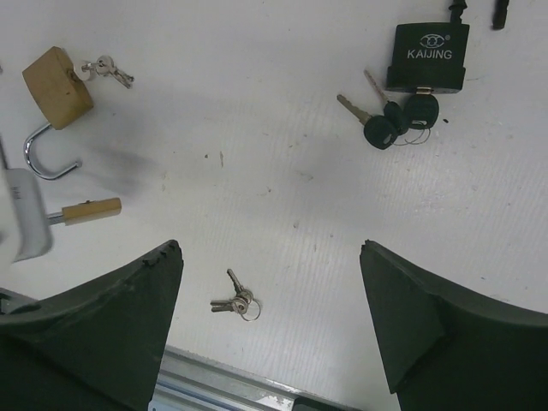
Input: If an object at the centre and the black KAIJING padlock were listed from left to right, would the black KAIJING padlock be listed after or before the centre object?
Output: after
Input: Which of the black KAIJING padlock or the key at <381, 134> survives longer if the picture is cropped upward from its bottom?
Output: the black KAIJING padlock
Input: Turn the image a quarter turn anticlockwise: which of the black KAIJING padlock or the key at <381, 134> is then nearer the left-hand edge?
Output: the black KAIJING padlock
